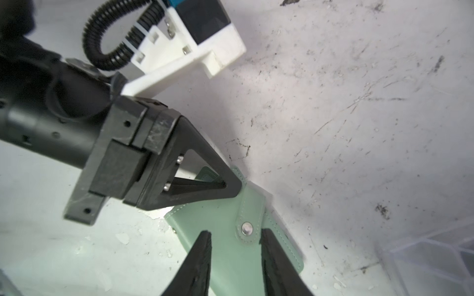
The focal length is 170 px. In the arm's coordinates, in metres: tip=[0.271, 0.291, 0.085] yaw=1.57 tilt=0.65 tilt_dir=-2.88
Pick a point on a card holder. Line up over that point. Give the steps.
Card holder: at (220, 217)
Where the gripper would land: (248, 213)
Error right in the picture ≈ -0.025 m
Error up in the picture ≈ -0.004 m
Picture right, in the arm's axes = (cos(yaw), sin(yaw)) = (cos(1.57), sin(1.57)) = (0.001, 1.000)
Picture up, in the arm's axes = (-sin(yaw), cos(yaw)) = (-1.000, 0.001)
Move = error right · picture right + error up · picture up = -0.025 · (0.001, 1.000) + (-0.004) · (-1.000, 0.001) = (0.004, -0.025) m
Goal = tip + move = (0.271, 0.291) + (0.004, -0.025) = (0.275, 0.266) m
Distance to move = √(0.004² + (-0.025)²) = 0.025 m
Lined up to begin with (within 0.02 m)? 0.025 ≥ 0.02, so no
